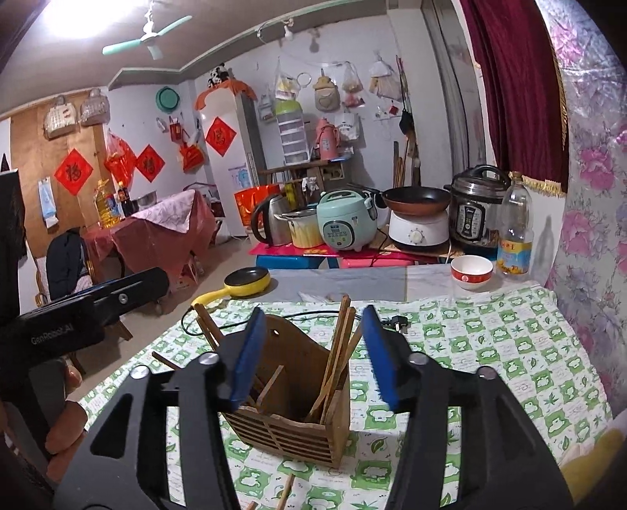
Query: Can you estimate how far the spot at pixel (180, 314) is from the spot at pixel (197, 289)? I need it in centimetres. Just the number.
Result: 33.1
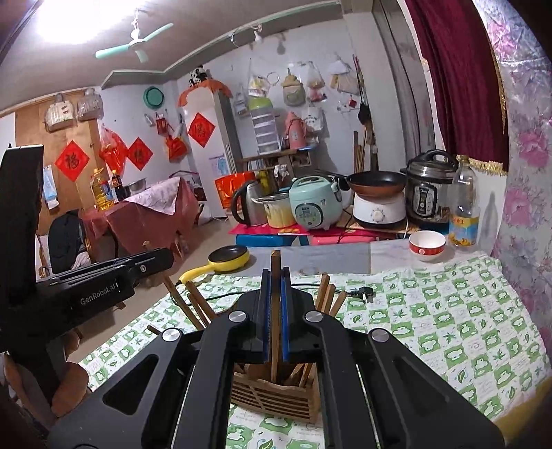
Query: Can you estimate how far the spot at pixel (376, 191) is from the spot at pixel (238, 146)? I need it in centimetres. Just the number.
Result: 217.7
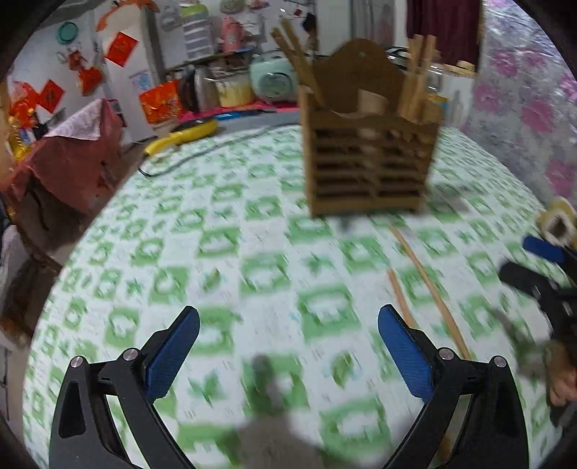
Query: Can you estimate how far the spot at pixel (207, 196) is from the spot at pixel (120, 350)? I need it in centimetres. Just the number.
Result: 22.5
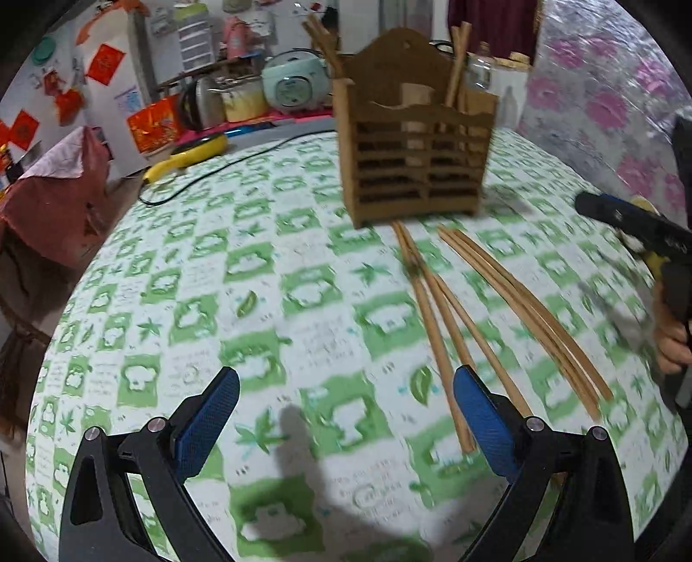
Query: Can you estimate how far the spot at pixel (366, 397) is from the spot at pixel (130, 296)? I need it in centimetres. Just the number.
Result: 23.7
